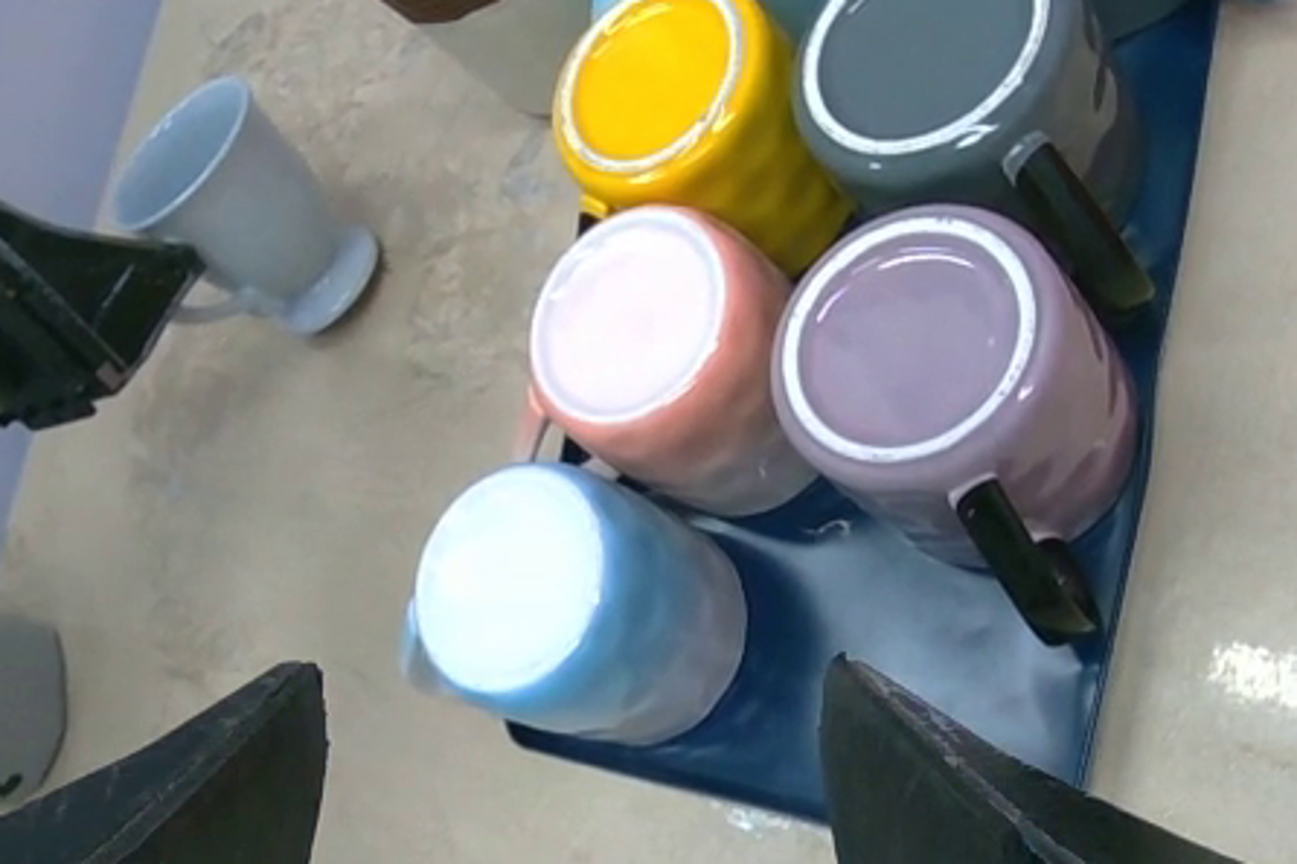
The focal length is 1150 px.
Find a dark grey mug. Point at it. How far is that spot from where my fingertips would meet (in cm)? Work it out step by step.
Where the fingertips would meet: pixel (567, 688), depth ≈ 14.9 cm
Dark grey mug: pixel (952, 74), depth ≈ 31.4 cm
Ahead = object depth - fingertip depth = 31.4 - 14.9 = 16.5 cm
Right of the fingertips ≈ 10.5 cm
Down from the fingertips ≈ -14.9 cm
Straight-line distance = √(ahead² + right² + down²) = √(16.5² + 10.5² + (-14.9)²) = 24.6 cm
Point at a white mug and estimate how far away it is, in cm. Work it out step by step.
Position in the image: (216, 184)
Opposite edges: (151, 130), (319, 331)
Apparent span = √((319 - 151)² + (331 - 130)²) = 262 px
Physical span ≈ 11.5 cm
Depth = focal length · physical span / apparent span = 1150 · 11.5 / 262 = 50.5 cm
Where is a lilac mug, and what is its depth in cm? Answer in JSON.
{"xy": [952, 385], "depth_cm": 29.6}
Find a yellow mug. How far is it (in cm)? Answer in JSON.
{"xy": [676, 94], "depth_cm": 37.1}
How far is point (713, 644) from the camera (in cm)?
38.9
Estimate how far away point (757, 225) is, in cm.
39.4
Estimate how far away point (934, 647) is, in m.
0.371
